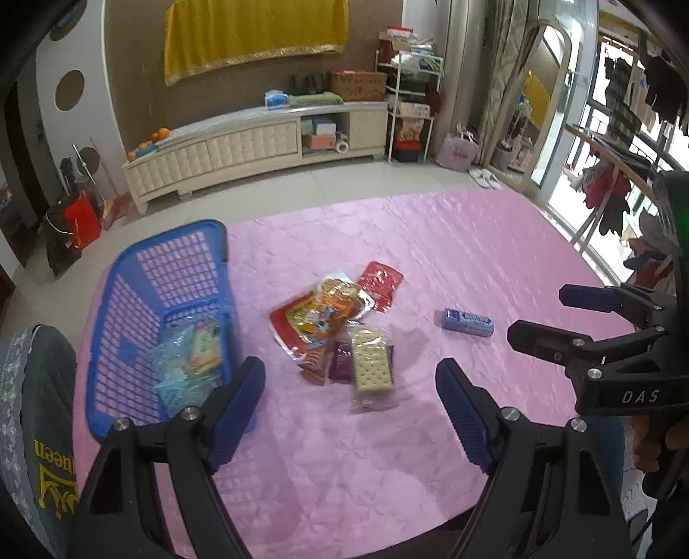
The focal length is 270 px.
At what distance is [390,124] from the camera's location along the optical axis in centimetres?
152.6

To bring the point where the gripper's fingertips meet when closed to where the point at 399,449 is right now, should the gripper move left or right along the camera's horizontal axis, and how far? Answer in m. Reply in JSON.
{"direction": "right", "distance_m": 0.058}

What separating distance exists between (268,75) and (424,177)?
1.279 m

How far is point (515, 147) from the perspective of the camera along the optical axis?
6.479 ft

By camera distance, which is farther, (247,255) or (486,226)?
(486,226)

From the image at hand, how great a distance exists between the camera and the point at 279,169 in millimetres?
1569

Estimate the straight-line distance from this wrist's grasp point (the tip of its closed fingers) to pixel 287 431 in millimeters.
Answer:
197

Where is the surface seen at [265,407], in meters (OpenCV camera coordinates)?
(-0.098, 0.142, 0.280)

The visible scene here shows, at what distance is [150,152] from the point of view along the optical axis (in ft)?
3.493

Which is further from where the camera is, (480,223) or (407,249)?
(480,223)

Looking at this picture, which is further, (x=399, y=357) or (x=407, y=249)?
(x=407, y=249)

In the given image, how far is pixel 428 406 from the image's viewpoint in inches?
11.32

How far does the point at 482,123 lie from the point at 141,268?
7.264 feet

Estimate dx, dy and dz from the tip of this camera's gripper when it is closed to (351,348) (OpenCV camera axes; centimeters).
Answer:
(0.4, 4.1, 19.8)

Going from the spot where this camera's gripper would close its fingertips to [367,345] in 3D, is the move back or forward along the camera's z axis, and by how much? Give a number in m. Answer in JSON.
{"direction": "forward", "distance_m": 0.189}

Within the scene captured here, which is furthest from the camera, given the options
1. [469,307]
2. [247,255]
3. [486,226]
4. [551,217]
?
[551,217]

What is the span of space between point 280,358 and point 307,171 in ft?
4.886

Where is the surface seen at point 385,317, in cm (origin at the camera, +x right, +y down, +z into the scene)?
(5.3, 4.0, 37.3)

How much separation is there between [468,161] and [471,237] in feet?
5.102

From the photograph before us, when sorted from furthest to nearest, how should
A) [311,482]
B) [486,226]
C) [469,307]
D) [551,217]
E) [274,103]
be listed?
[551,217], [274,103], [486,226], [469,307], [311,482]

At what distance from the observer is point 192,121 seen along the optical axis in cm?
128.7

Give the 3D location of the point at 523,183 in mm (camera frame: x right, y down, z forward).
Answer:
(1332, -802, 1566)

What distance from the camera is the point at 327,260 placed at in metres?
0.441

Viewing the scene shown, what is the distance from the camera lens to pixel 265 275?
0.413m

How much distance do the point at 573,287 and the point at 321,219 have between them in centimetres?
45.1

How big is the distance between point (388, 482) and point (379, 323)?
21.3 cm

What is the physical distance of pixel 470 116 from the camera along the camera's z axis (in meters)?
1.545
